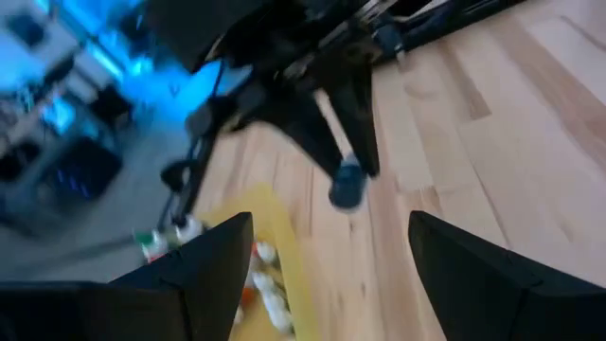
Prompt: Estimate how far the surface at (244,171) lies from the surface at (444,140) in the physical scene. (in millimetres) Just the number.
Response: 329

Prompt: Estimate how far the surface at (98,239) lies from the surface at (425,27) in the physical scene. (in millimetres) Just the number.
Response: 2913

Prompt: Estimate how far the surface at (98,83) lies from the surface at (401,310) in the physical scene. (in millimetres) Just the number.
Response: 4148

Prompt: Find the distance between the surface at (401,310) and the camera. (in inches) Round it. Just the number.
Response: 11

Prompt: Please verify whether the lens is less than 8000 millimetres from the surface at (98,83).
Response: Yes

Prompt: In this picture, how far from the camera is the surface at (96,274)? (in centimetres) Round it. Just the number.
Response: 222

